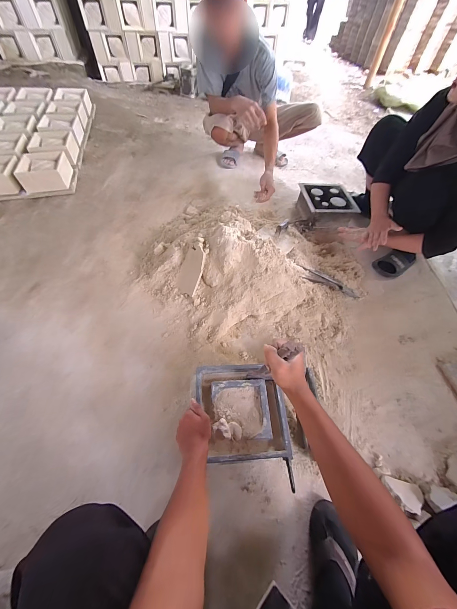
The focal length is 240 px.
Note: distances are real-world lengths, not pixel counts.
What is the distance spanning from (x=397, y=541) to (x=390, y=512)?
0.105 ft

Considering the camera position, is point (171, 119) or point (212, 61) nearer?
point (212, 61)

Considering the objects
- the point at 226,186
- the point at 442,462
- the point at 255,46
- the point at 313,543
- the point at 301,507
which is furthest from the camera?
the point at 226,186

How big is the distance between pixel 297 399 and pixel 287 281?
487 millimetres

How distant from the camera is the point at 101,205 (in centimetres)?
125.6

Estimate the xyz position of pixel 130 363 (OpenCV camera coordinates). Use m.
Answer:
(-0.322, 0.193, 0.779)

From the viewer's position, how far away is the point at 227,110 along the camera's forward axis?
107.2 cm

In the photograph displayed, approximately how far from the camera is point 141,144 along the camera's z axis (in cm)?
166.1

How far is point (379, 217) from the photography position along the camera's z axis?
0.925 metres

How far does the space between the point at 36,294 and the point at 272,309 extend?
92.1 centimetres

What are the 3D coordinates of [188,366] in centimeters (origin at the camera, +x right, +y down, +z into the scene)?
(-13.2, 20.6, 78.5)

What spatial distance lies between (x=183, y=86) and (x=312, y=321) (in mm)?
2553

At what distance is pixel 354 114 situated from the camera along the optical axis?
2.126 meters

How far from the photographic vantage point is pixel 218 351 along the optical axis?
31.23 inches

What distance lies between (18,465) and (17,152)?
5.185 ft

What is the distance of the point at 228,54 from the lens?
1.047 meters

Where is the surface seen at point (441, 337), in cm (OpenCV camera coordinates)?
(82.4, 12.9, 91.7)

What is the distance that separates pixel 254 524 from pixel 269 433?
0.232 meters

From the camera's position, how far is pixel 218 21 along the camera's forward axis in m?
0.966

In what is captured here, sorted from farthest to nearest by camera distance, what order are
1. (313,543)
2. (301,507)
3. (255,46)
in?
(255,46) > (301,507) > (313,543)

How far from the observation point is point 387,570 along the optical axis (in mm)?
282

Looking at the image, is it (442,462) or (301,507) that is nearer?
(301,507)

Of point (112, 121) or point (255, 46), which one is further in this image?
point (112, 121)
